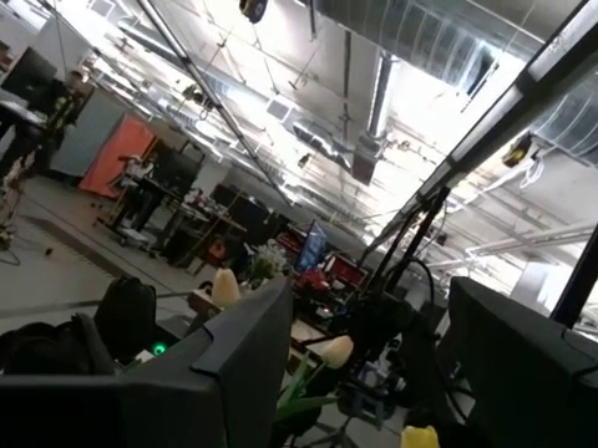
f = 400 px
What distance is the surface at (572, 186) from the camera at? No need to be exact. About 3.6 m.
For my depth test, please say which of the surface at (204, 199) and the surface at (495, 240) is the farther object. The surface at (204, 199).
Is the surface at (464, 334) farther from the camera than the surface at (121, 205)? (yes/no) No.
